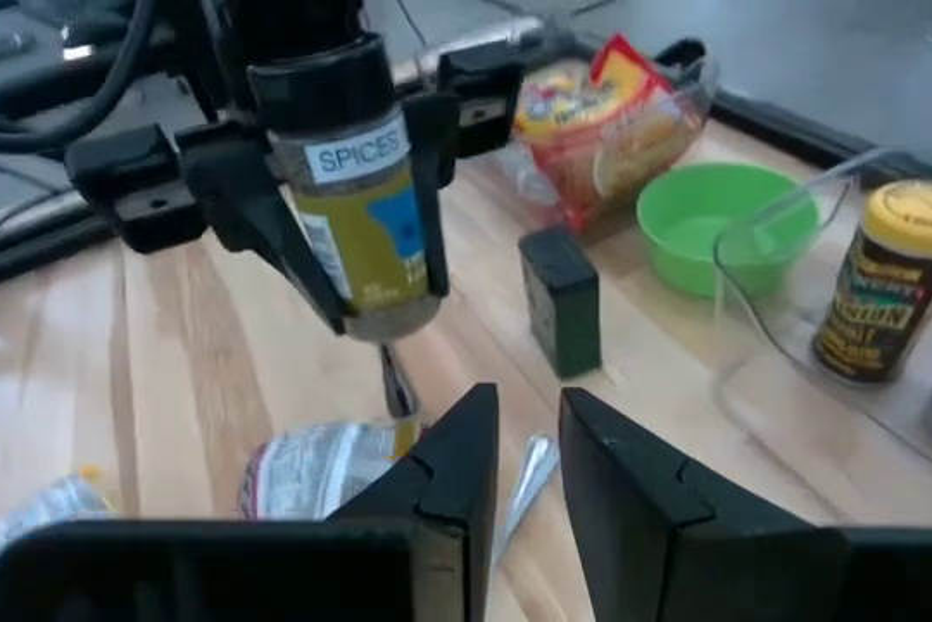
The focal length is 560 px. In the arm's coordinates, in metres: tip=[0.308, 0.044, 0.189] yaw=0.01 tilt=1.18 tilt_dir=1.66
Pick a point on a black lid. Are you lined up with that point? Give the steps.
Black lid: at (323, 92)
Where the gripper would land if lowered straight down: below the picture
Error right in the picture ~ -0.053 m
Error up in the picture ~ 0.102 m
Picture right, in the arm's axes = (cos(yaw), sin(yaw)) = (cos(0.01), sin(0.01)) = (1.000, 0.010)
Picture up, in the arm's axes = (-sin(yaw), cos(yaw)) = (-0.010, 1.000)
Move = error right * picture right + error up * picture up = -0.053 * (1.000, 0.010) + 0.102 * (-0.010, 1.000) = (-0.054, 0.101) m
Goal = tip + move = (0.308, 0.044) + (-0.054, 0.101) = (0.254, 0.145) m
Length of the move = sqrt((-0.054)**2 + 0.101**2) = 0.115 m
Lined up (within 0.02 m)? 0.115 >= 0.02, so no
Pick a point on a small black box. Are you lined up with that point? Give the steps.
Small black box: at (560, 275)
Where the gripper would land if lowered straight down: below the picture
Error right in the picture ~ 0.014 m
Error up in the picture ~ 0.180 m
Picture right, in the arm's axes = (cos(yaw), sin(yaw)) = (cos(0.01), sin(0.01)) = (1.000, 0.010)
Picture up, in the arm's axes = (-sin(yaw), cos(yaw)) = (-0.010, 1.000)
Move = error right * picture right + error up * picture up = 0.014 * (1.000, 0.010) + 0.180 * (-0.010, 1.000) = (0.012, 0.180) m
Goal = tip + move = (0.308, 0.044) + (0.012, 0.180) = (0.320, 0.224) m
Length of the move = sqrt(0.012**2 + 0.180**2) = 0.180 m
Lined up (within 0.02 m)? 0.180 >= 0.02, so no
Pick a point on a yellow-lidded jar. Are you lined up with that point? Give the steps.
Yellow-lidded jar: at (924, 227)
Where the gripper would land if lowered straight down: below the picture
Error right in the picture ~ 0.179 m
Error up in the picture ~ 0.146 m
Picture right, in the arm's axes = (cos(yaw), sin(yaw)) = (cos(0.01), sin(0.01)) = (1.000, 0.010)
Picture up, in the arm's axes = (-sin(yaw), cos(yaw)) = (-0.010, 1.000)
Move = error right * picture right + error up * picture up = 0.179 * (1.000, 0.010) + 0.146 * (-0.010, 1.000) = (0.178, 0.148) m
Goal = tip + move = (0.308, 0.044) + (0.178, 0.148) = (0.486, 0.192) m
Length of the move = sqrt(0.178**2 + 0.148**2) = 0.231 m
Lined up (within 0.02 m)? 0.231 >= 0.02, so no
